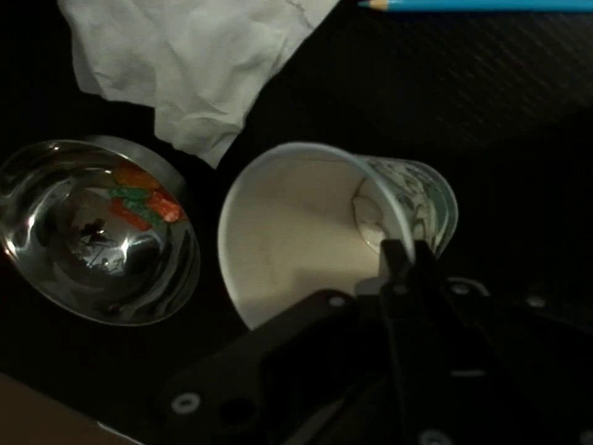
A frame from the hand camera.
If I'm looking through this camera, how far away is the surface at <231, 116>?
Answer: Close to 10.2 in.
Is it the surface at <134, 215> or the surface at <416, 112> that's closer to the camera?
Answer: Should be the surface at <416, 112>.
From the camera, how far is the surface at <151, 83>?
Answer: The surface at <151, 83> sits about 10.6 in away.
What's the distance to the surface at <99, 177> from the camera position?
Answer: It's 11.4 in away.
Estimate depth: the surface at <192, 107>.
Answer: 10.4 in, roughly.
